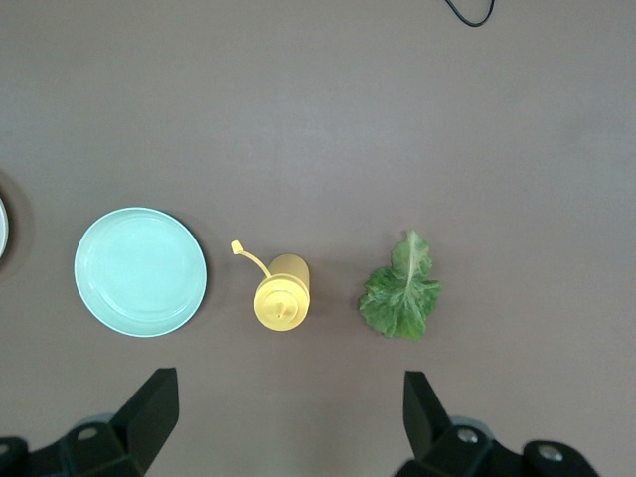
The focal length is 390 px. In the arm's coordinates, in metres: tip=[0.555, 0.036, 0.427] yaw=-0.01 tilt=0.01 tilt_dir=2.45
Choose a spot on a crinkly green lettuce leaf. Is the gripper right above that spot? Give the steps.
Crinkly green lettuce leaf: at (398, 300)
Going straight down, the gripper lands at: (313, 249)
Offset right in the picture ≈ 0.127 m
Offset up in the picture ≈ -0.076 m
Picture right, in the arm's axes = (cos(yaw), sin(yaw)) = (cos(-0.01), sin(-0.01)) = (1.000, -0.010)
Picture up, in the arm's axes = (-sin(yaw), cos(yaw)) = (0.010, 1.000)
Move = offset right × picture right + offset up × picture up = 0.127 × (1.000, -0.010) + (-0.076) × (0.010, 1.000) = (0.126, -0.077) m
Target = tip + move = (0.555, 0.036) + (0.126, -0.077) = (0.681, -0.041) m
Distance to move = √(0.126² + (-0.077)²) = 0.148 m
Lined up (within 0.02 m)? 0.148 ≥ 0.02, so no
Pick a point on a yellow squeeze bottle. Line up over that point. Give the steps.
Yellow squeeze bottle: at (281, 302)
Going straight down, the gripper lands at: (313, 249)
Offset right in the picture ≈ -0.033 m
Offset up in the picture ≈ -0.036 m
Picture right, in the arm's axes = (cos(yaw), sin(yaw)) = (cos(-0.01), sin(-0.01)) = (1.000, -0.010)
Picture up, in the arm's axes = (-sin(yaw), cos(yaw)) = (0.010, 1.000)
Move = offset right × picture right + offset up × picture up = -0.033 × (1.000, -0.010) + (-0.036) × (0.010, 1.000) = (-0.033, -0.036) m
Target = tip + move = (0.555, 0.036) + (-0.033, -0.036) = (0.522, 0.000) m
Distance to move = √((-0.033)² + (-0.036)²) = 0.049 m
Lined up already (within 0.02 m)? 0.049 ≥ 0.02, so no
